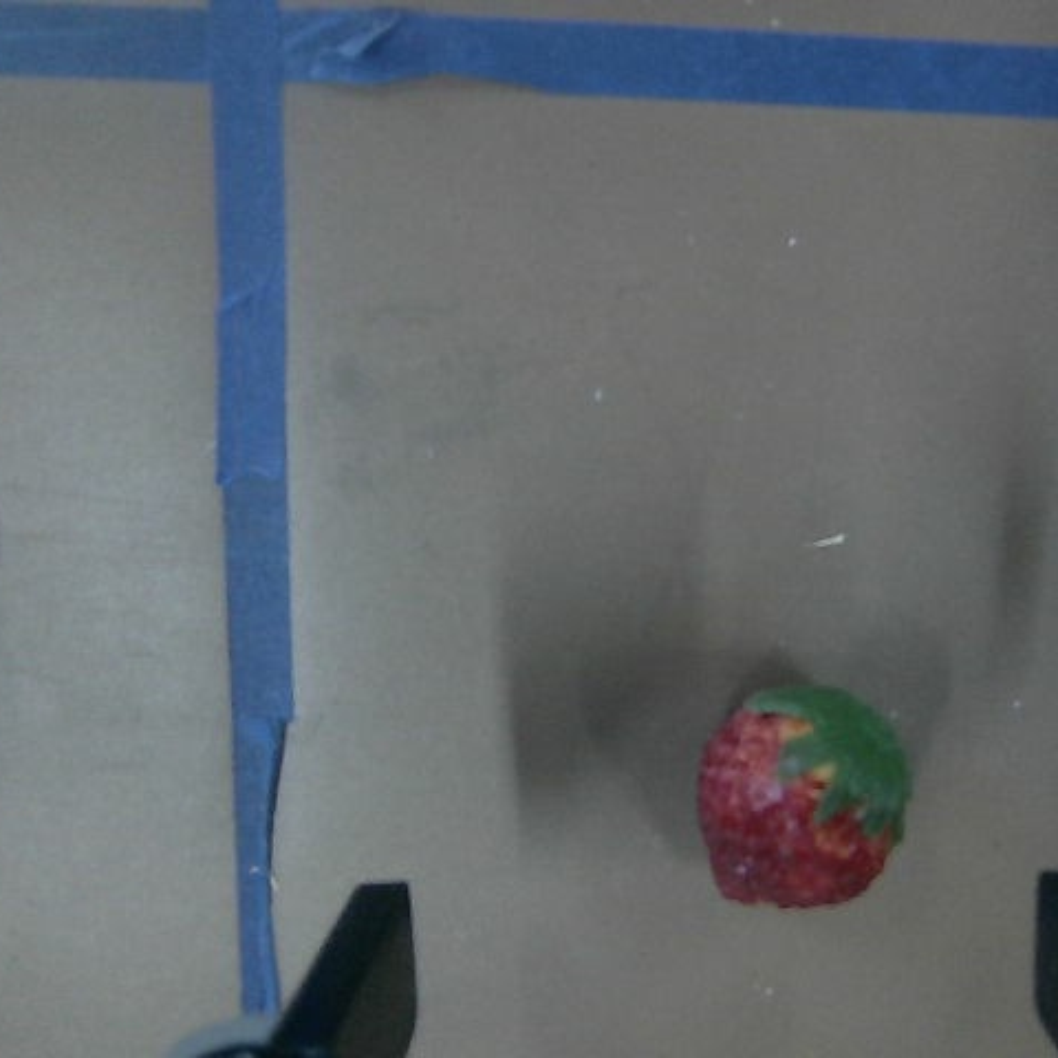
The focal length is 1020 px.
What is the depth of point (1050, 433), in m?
0.162
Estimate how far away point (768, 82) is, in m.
0.151
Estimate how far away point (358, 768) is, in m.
0.168
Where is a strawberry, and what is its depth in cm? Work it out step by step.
Location: (805, 776)
Edge pixels: (804, 688), (804, 904)
Size in the image = 904 - 688 = 216 px
Real size ≈ 3.1 cm
Depth = focal length * real size / size in the image = 1020 * 3.1 / 216 = 14.6 cm
